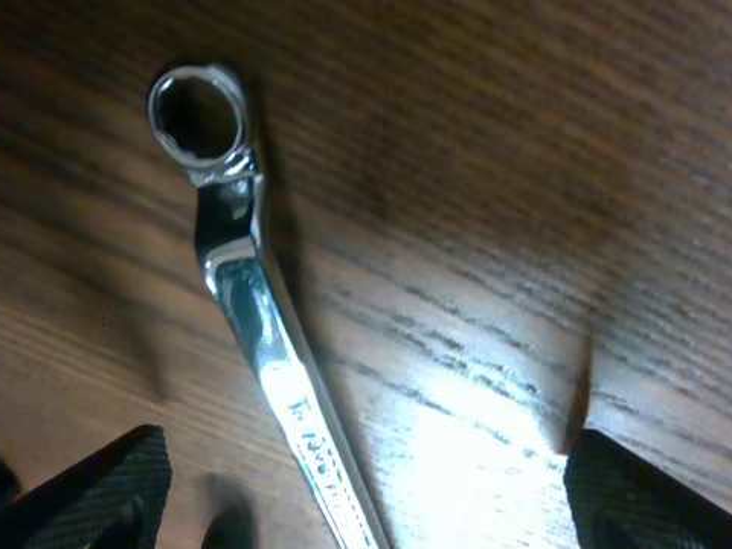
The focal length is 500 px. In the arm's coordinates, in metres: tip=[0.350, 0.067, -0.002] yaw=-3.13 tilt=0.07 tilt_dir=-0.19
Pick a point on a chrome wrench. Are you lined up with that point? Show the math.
Chrome wrench: pixel (199, 115)
Going straight down, the gripper lands at: (368, 424)
Error right in the image ≈ -0.027 m
Error up in the image ≈ 0.061 m
Image right, in the arm's axes = (cos(yaw), sin(yaw)) = (cos(-3.13), sin(-3.13)) = (-1.000, -0.012)
Image up, in the arm's axes = (-sin(yaw), cos(yaw)) = (0.012, -1.000)
Move = error right × image right + error up × image up = -0.027 × (-1.000, -0.012) + 0.061 × (0.012, -1.000) = (0.028, -0.061) m
New position = tip + move = (0.350, 0.067) + (0.028, -0.061) = (0.378, 0.006) m
Distance to move = √(0.028² + (-0.061)²) = 0.067 m
Lined up (within 0.02 m)? 0.067 ≥ 0.02, so no
